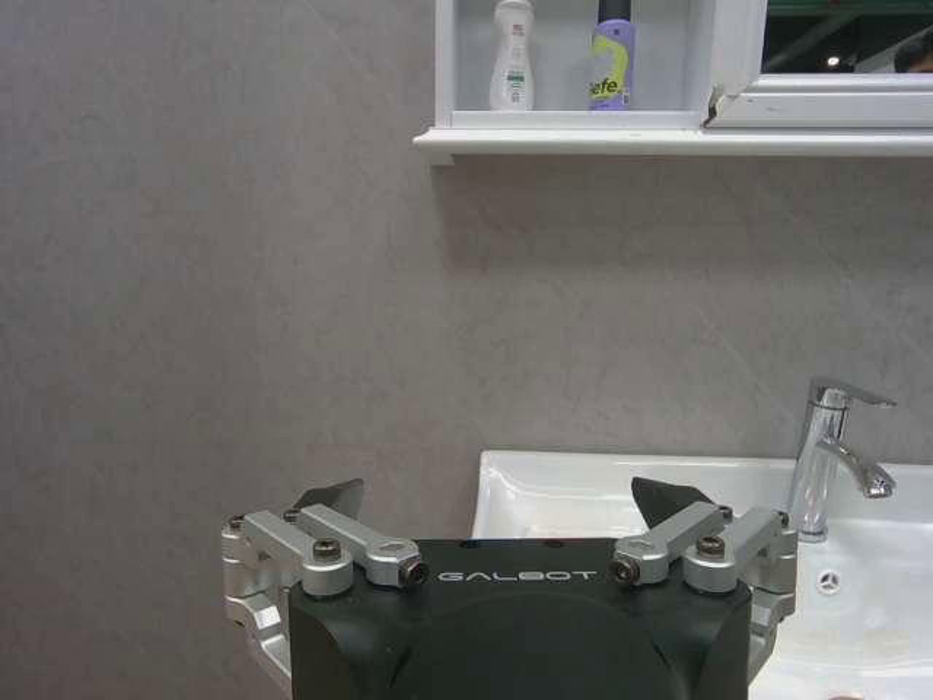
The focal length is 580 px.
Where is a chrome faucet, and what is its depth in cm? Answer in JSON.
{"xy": [831, 400], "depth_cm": 63.4}
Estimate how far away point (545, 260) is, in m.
0.724
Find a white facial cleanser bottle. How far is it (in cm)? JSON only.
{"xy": [513, 80], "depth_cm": 61.4}
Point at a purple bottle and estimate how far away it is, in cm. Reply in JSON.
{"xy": [614, 37], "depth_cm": 59.4}
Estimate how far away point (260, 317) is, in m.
0.766
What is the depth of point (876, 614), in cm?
63.6
